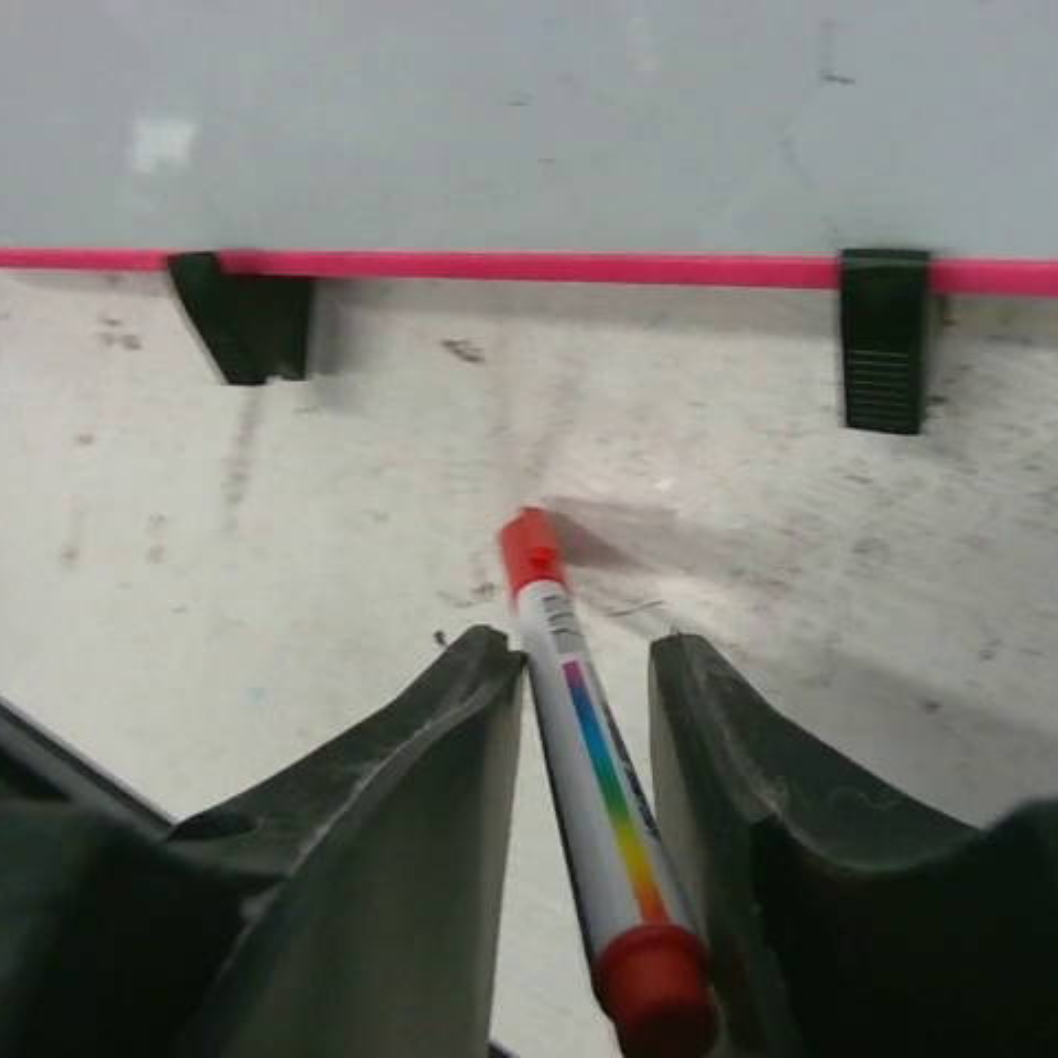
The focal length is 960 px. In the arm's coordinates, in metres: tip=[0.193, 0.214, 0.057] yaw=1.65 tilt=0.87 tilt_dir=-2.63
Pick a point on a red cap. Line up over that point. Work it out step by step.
Red cap: pixel (651, 964)
Going straight down, the gripper lands at: (581, 646)
Error right in the picture ≈ 0.036 m
Error up in the picture ≈ -0.013 m
Picture right, in the arm's axes = (cos(yaw), sin(yaw)) = (cos(1.65), sin(1.65)) = (-0.079, 0.997)
Picture up, in the arm's axes = (-sin(yaw), cos(yaw)) = (-0.997, -0.079)
Move = error right × picture right + error up × picture up = 0.036 × (-0.079, 0.997) + (-0.013) × (-0.997, -0.079) = (0.010, 0.037) m
Target = tip + move = (0.193, 0.214) + (0.010, 0.037) = (0.203, 0.251) m
Distance to move = √(0.010² + 0.037²) = 0.038 m
Already lined up (within 0.02 m)? 0.038 ≥ 0.02, so no
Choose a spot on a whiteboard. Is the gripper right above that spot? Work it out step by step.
Whiteboard: pixel (1032, 131)
Going straight down, the gripper lands at: (581, 646)
Error right in the picture ≈ 0.062 m
Error up in the picture ≈ 0.070 m
Picture right, in the arm's axes = (cos(yaw), sin(yaw)) = (cos(1.65), sin(1.65)) = (-0.079, 0.997)
Picture up, in the arm's axes = (-sin(yaw), cos(yaw)) = (-0.997, -0.079)
Move = error right × picture right + error up × picture up = 0.062 × (-0.079, 0.997) + 0.070 × (-0.997, -0.079) = (-0.075, 0.056) m
Target = tip + move = (0.193, 0.214) + (-0.075, 0.056) = (0.118, 0.270) m
Distance to move = √((-0.075)² + 0.056²) = 0.094 m
Lined up (within 0.02 m)? 0.094 ≥ 0.02, so no
